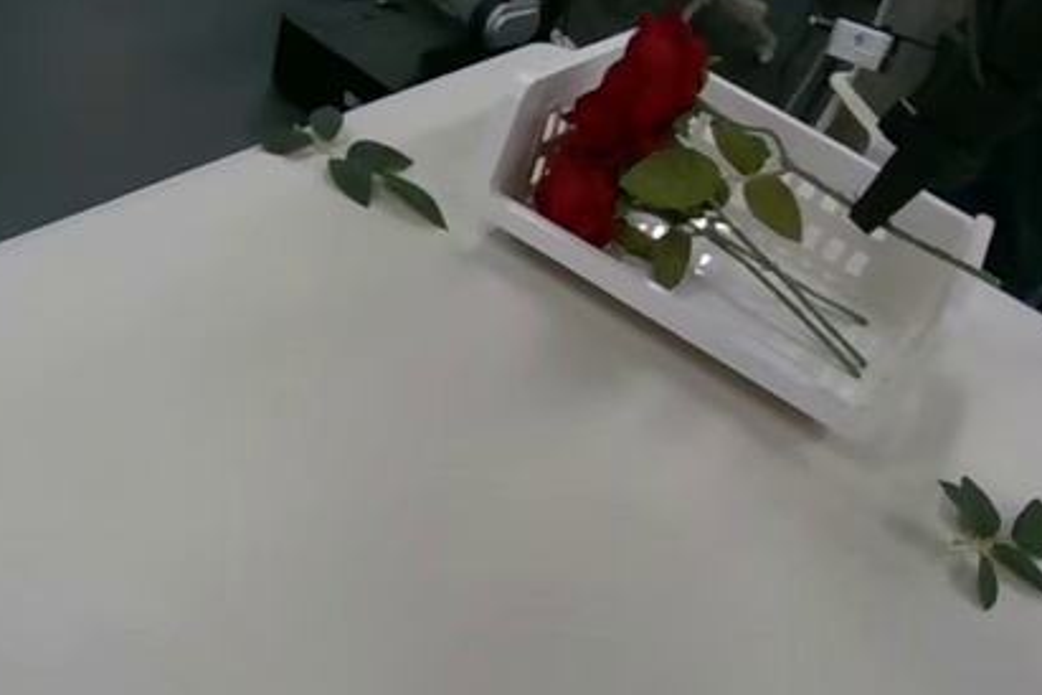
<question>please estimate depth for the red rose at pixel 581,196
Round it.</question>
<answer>75 cm</answer>
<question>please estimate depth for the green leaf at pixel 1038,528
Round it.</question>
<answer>73 cm</answer>
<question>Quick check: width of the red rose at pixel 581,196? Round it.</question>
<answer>6 cm</answer>
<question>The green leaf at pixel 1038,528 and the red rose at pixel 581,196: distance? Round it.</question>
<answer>42 cm</answer>
